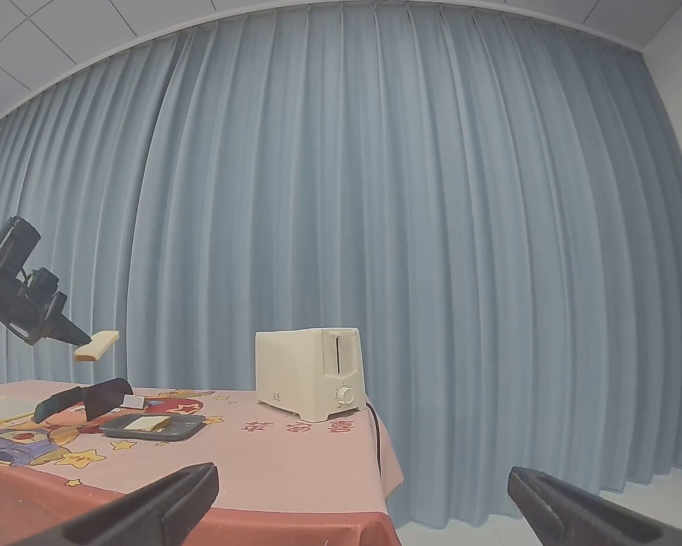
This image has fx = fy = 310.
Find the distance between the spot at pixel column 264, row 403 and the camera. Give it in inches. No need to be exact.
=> around 24 in
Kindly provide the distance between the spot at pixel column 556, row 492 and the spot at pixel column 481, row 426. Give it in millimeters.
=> around 1315 mm
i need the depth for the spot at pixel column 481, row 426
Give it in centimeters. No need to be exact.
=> around 112 cm
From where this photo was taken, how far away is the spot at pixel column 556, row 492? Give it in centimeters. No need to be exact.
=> around 6 cm
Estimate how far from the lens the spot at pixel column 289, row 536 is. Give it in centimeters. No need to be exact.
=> around 19 cm
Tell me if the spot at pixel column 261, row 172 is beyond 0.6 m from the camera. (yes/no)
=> yes
